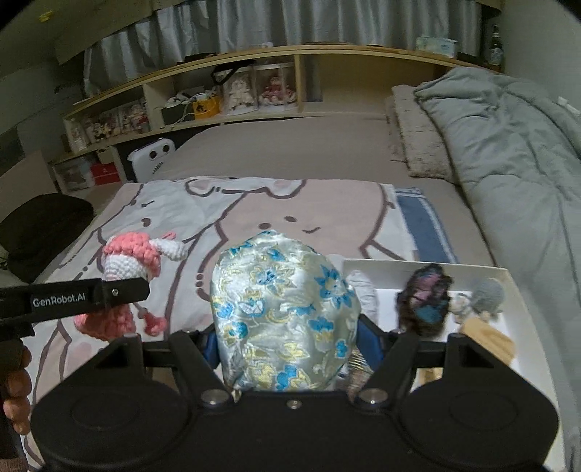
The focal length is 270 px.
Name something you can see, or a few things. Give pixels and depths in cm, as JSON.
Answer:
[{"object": "grey duvet", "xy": [508, 145], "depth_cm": 45.0}, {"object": "white box", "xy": [512, 287], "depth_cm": 29.9}, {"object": "wooden shelf", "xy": [254, 91], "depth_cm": 101.4}]

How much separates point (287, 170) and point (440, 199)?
388 millimetres

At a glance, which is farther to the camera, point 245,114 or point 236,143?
point 245,114

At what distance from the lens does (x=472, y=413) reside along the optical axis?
4.2cm

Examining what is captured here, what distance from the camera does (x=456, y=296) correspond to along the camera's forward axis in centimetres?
34.7

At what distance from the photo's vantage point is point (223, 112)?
106.8 cm

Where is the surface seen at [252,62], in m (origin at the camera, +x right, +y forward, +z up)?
(-0.185, 0.922, 0.801)

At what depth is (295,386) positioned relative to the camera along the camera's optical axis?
0.093 m

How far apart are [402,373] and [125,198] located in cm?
73.9

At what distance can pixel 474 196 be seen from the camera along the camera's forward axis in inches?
19.08

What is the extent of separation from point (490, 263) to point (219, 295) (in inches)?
19.34

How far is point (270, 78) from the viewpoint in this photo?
969 millimetres

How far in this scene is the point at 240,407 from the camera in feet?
0.171

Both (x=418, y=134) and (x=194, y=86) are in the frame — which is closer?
(x=418, y=134)

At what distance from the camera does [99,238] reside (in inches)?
19.07

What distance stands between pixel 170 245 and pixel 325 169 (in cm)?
54.4

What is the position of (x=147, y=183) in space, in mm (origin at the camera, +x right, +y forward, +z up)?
(-396, 627, 183)

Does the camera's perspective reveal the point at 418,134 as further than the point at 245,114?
No
